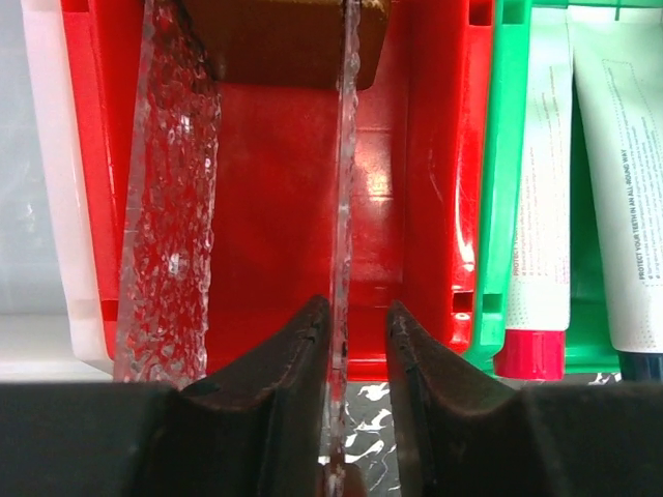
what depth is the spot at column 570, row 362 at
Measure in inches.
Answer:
7.5
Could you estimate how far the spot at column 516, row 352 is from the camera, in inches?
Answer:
6.4
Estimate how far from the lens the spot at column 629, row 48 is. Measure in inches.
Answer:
7.4
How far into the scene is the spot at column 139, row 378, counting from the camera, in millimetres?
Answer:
135
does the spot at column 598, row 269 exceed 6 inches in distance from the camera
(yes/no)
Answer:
Yes.
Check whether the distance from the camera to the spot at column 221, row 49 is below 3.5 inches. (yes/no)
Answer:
No.
